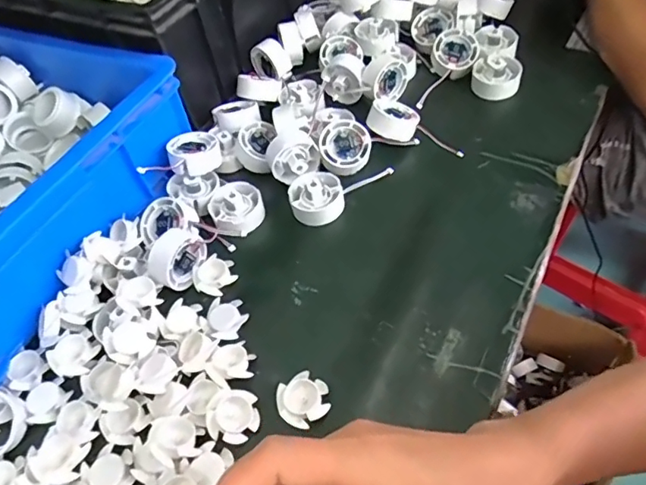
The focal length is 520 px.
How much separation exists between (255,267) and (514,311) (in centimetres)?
23.8

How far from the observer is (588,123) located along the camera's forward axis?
1.819 feet

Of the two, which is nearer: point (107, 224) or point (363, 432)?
point (363, 432)

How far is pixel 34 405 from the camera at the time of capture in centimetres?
42.8

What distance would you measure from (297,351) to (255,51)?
15.54 inches

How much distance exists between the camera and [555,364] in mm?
1003

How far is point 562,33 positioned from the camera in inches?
24.36

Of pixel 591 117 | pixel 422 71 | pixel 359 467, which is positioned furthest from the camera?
pixel 422 71

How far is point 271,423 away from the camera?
40.0 centimetres

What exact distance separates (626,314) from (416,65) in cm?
73.2

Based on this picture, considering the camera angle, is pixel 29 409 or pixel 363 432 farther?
pixel 29 409

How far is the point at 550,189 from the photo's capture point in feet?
1.642

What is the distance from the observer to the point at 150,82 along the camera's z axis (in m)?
0.509

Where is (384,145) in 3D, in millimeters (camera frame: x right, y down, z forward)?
(68, -106, 567)

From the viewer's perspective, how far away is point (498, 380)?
39.7 cm

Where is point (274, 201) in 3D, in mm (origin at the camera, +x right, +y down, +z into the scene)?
(-52, -43, 547)

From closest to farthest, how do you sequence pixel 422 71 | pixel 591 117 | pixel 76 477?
1. pixel 76 477
2. pixel 591 117
3. pixel 422 71

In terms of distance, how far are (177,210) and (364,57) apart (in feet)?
1.015

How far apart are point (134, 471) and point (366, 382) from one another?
18.8 centimetres

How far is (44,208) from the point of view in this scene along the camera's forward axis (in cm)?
43.4

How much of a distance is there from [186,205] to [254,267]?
0.099 metres

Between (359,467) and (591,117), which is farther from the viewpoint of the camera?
(591,117)

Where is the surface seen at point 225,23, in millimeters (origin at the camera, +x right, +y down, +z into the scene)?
(-112, -252, 592)
